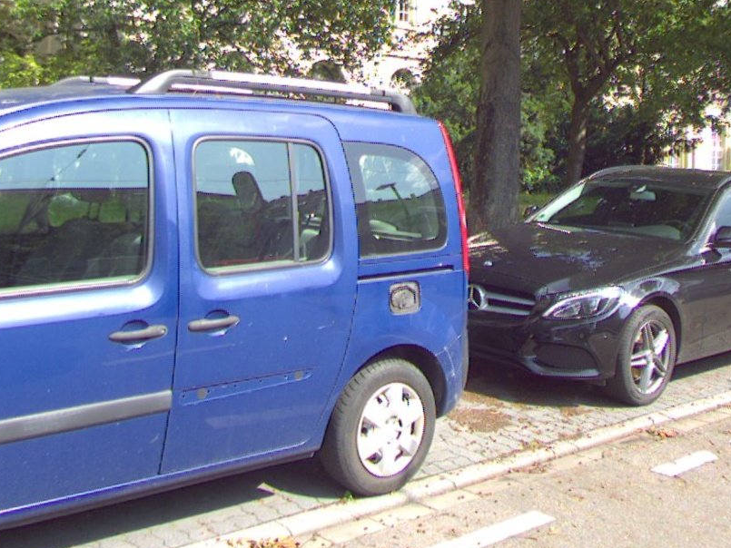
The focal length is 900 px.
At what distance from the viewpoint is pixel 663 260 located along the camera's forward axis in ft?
20.0

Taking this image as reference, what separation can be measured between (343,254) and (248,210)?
937 millimetres

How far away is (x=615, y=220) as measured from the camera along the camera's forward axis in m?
8.19

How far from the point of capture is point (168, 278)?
5.11 m

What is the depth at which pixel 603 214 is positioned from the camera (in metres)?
8.35

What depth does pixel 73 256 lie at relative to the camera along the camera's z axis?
4.31 metres

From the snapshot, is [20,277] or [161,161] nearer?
[161,161]

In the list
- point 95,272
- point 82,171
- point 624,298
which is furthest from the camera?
point 624,298

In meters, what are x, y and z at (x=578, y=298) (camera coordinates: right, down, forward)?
(1.36, 0.13, 5.95)

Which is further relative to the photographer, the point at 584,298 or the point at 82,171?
the point at 584,298

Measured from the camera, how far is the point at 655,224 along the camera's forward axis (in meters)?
8.16

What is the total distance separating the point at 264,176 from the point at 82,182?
144 cm

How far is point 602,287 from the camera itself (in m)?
5.82

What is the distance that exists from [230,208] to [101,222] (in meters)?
1.30

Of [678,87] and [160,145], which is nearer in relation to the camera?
[160,145]

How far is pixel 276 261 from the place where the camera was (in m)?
3.72

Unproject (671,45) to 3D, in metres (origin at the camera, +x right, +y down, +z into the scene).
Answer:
(7.75, -5.60, 22.96)

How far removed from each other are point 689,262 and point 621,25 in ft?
46.4

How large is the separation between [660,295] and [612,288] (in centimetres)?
60

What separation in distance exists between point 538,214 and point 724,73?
22.7m

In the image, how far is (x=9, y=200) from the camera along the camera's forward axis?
308 centimetres

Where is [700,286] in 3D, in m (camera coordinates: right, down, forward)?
(2.25, 0.06, 6.28)

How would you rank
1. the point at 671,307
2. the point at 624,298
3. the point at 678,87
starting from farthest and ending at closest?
the point at 678,87
the point at 671,307
the point at 624,298
